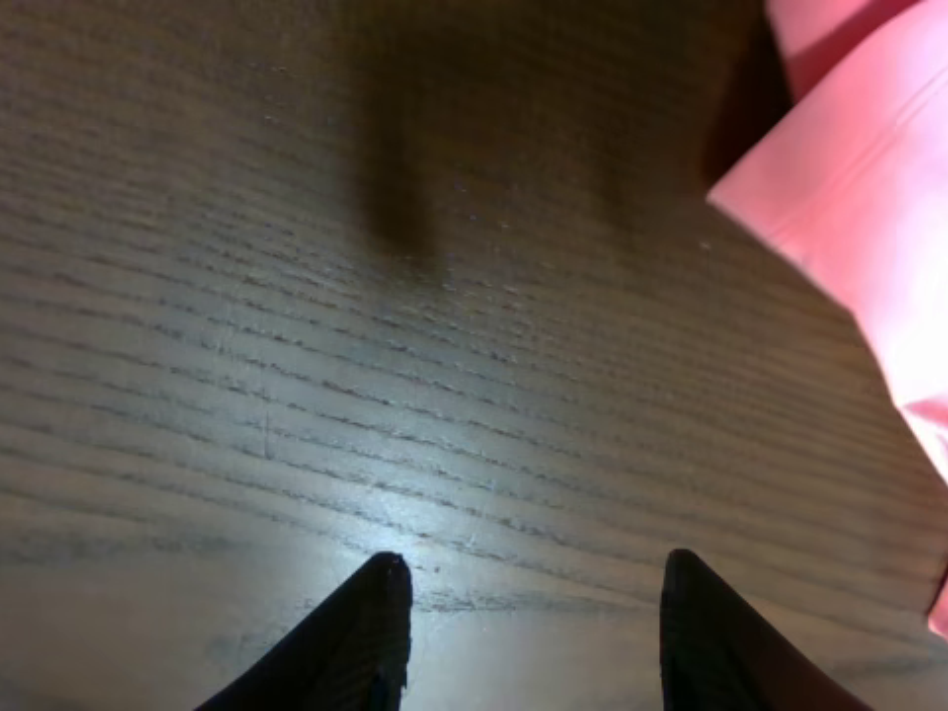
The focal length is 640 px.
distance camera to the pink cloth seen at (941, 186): 14.5 centimeters.
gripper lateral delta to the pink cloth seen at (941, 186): Right by 9.6 centimeters.
